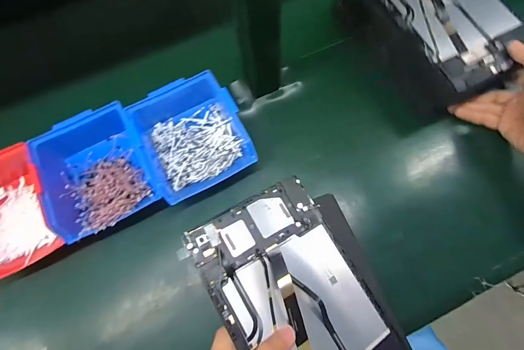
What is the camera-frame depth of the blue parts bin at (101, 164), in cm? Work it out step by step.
Edges: (68, 119), (111, 226)
Actual size across the view ≈ 14.7 cm
Apparent size = √((111 - 68)² + (226 - 119)²) = 115 px
Focal length ≈ 320 px
Distance = focal length × actual size / apparent size = 320 × 14.7 / 115 = 40.9 cm
